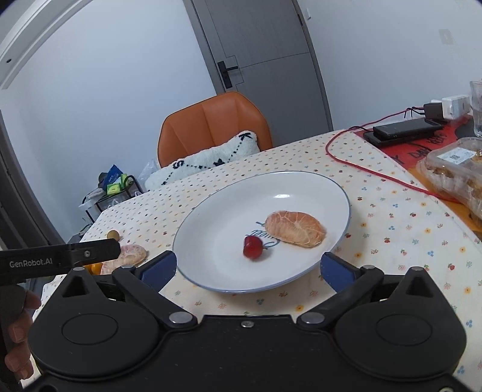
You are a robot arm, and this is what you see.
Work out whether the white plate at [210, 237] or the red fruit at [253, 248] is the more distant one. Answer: white plate
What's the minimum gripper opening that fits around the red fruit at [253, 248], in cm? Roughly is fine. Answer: 2
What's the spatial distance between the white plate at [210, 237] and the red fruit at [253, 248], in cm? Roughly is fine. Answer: 8
